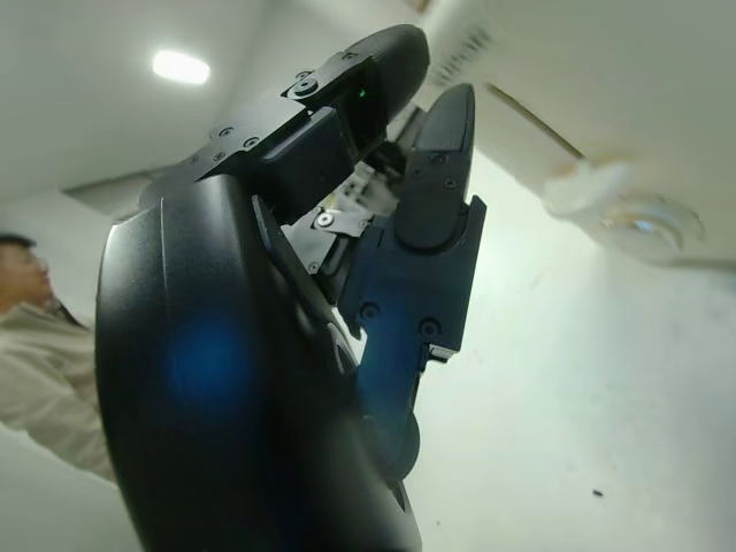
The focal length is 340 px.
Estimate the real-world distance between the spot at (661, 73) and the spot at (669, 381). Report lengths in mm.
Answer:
113 mm
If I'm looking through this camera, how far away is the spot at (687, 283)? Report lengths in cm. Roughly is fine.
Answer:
14 cm
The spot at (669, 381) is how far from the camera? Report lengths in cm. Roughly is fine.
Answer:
13 cm
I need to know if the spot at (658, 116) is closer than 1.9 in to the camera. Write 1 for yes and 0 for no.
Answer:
0
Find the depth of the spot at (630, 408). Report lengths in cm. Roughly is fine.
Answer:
14 cm
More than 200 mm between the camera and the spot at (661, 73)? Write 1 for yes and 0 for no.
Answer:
0
